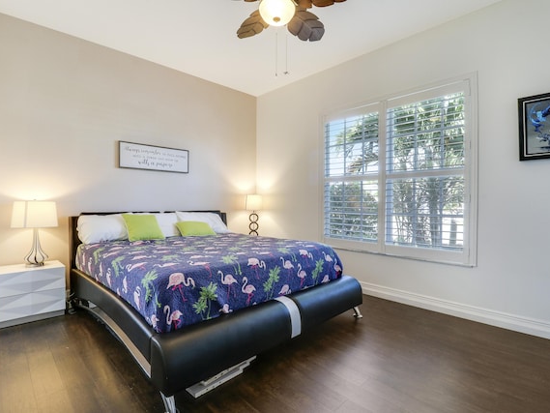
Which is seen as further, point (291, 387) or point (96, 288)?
point (96, 288)

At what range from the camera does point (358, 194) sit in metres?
3.58

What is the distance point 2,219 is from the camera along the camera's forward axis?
2724mm

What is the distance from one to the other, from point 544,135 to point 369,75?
5.91 ft

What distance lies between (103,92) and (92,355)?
278 centimetres

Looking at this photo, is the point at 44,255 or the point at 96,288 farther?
the point at 44,255

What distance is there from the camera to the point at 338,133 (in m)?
3.78

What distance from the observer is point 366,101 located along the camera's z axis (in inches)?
137

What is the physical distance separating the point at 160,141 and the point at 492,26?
3717mm

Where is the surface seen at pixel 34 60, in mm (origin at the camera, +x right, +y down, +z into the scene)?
(-2430, -1473, 2879)

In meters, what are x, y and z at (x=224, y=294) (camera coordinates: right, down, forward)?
(-0.32, 0.55, 1.81)

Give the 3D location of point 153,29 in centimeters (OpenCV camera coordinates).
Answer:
(-126, -183, 298)

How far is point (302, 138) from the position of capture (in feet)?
13.9

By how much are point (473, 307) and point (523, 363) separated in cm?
78

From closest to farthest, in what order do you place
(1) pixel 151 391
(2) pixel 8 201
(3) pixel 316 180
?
1. (1) pixel 151 391
2. (2) pixel 8 201
3. (3) pixel 316 180

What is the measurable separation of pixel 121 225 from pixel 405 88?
340 cm

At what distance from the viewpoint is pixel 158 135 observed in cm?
377

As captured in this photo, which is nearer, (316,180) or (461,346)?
(461,346)

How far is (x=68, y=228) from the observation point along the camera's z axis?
10.0 ft

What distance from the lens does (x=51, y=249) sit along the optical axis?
2985mm

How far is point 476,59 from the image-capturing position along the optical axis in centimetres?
272

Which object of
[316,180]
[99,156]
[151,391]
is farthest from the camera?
[316,180]

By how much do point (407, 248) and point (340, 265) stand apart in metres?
0.88
